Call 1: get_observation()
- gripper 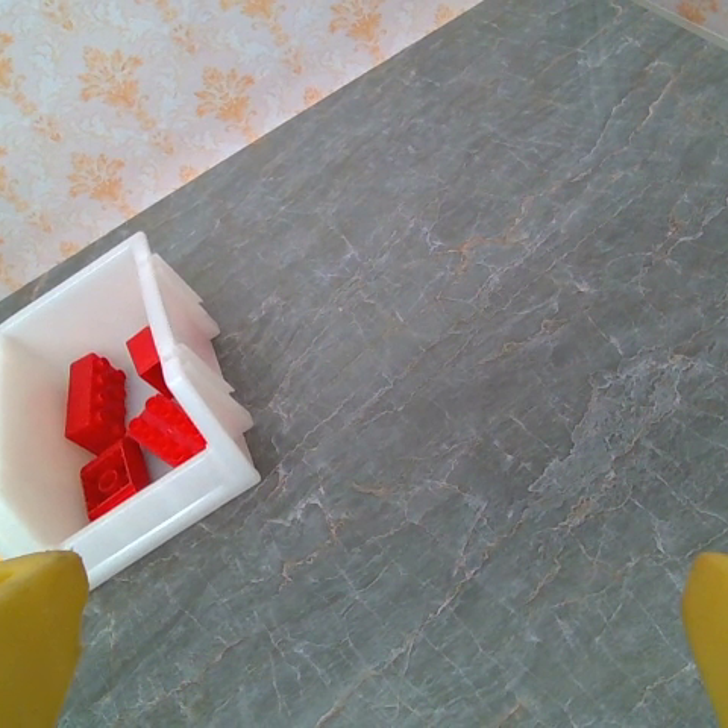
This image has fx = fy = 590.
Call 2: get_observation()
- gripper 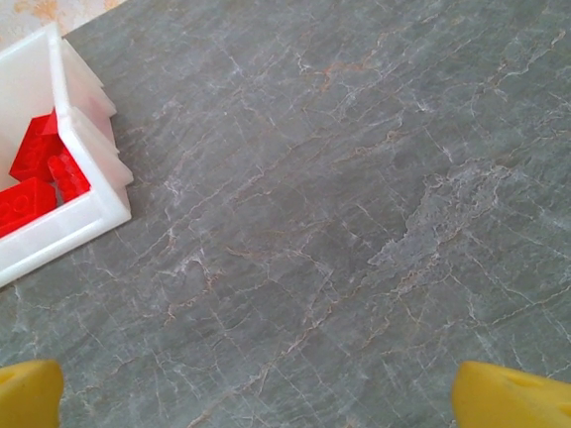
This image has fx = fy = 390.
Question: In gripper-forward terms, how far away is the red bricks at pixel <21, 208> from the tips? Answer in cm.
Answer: 19

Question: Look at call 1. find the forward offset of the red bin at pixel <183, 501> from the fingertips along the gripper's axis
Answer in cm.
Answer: 18

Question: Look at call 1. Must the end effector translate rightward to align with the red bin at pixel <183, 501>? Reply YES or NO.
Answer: NO.

